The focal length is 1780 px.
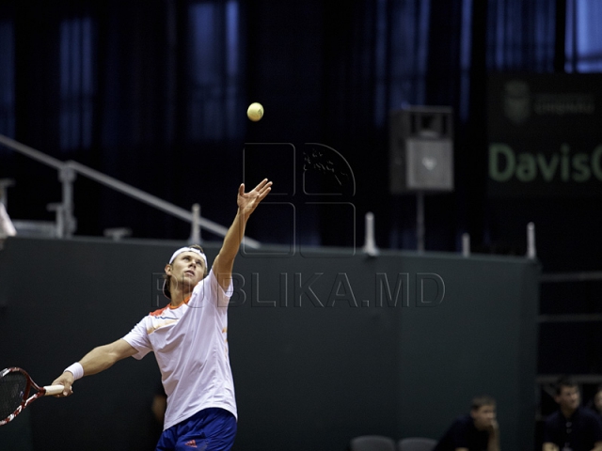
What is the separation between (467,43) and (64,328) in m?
11.5

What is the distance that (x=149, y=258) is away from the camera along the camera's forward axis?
1408 centimetres

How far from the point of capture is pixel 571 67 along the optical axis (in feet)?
76.9

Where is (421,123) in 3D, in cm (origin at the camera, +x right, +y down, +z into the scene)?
(122, -103, 1800)

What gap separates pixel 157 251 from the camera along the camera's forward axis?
14138 mm

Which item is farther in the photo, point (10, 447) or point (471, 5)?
point (471, 5)

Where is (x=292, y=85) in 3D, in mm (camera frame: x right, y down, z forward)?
(-125, -1966, 24844)

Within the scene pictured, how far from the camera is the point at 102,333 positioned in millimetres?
13676

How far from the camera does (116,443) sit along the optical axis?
13739 mm

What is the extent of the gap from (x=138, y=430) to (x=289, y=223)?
35.6 feet

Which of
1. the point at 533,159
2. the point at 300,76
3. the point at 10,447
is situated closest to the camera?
the point at 10,447

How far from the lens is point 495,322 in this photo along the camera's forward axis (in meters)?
16.3

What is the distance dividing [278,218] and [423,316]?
906 centimetres

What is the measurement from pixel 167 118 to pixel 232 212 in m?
1.78

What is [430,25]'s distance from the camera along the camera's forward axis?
2407cm

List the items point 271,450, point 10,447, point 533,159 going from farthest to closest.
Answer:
point 533,159 > point 271,450 > point 10,447

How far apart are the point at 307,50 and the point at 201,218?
2.79 meters

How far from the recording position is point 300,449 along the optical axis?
587 inches

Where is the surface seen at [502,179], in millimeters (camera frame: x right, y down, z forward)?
(2365, -535, 20833)

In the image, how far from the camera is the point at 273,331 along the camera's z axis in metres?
14.8

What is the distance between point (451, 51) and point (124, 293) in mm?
10913

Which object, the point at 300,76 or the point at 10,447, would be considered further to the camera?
the point at 300,76
